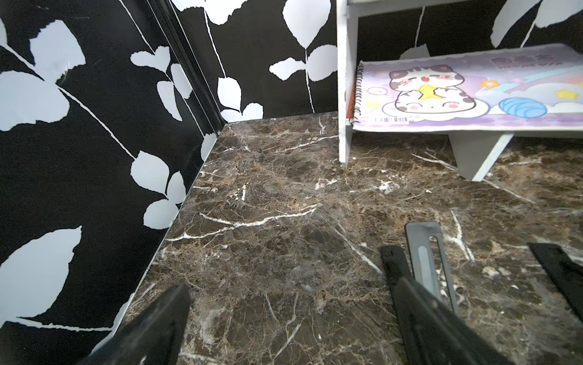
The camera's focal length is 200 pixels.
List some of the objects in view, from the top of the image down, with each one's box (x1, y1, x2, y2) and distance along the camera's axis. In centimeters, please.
1. white shelf rack: [336, 0, 583, 181], 29.7 cm
2. black plastic strip: [148, 0, 226, 135], 54.5 cm
3. purple spiral sketchbook: [353, 44, 583, 132], 26.6 cm
4. gray slotted plastic piece: [406, 221, 458, 315], 29.0 cm
5. black plastic strip: [380, 245, 412, 290], 27.3 cm

